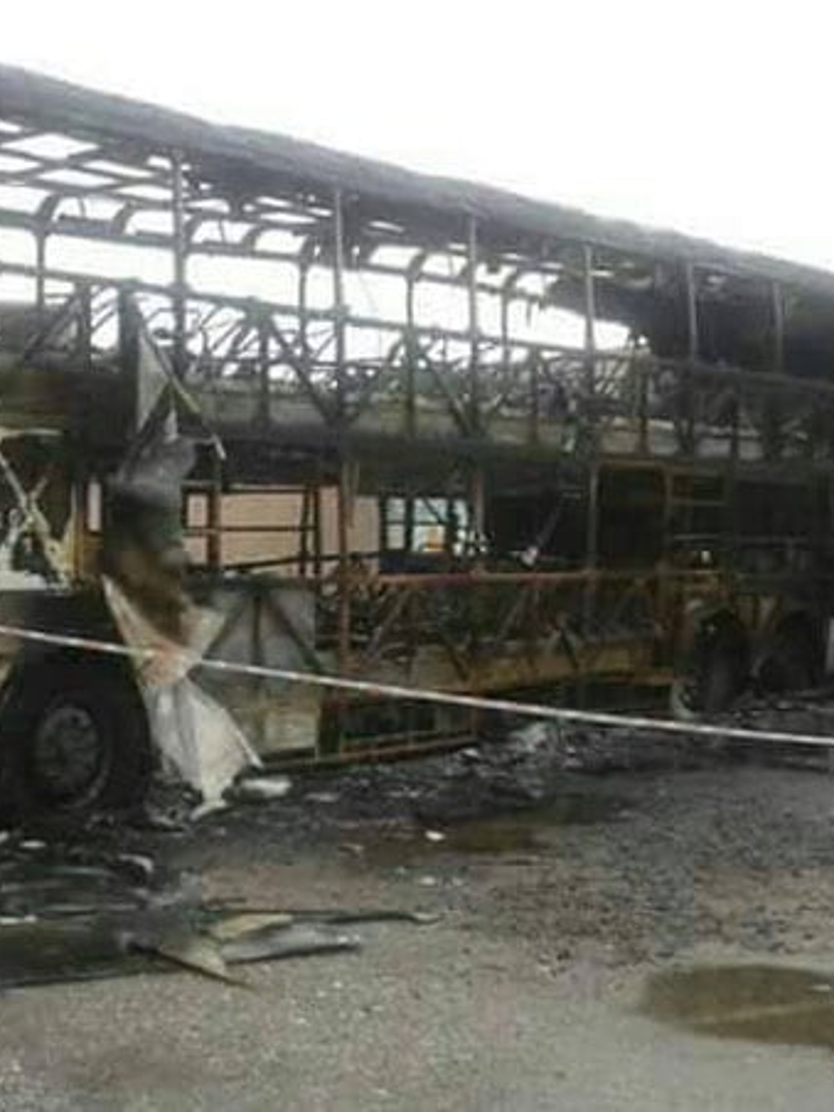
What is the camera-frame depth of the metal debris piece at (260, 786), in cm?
1067.2
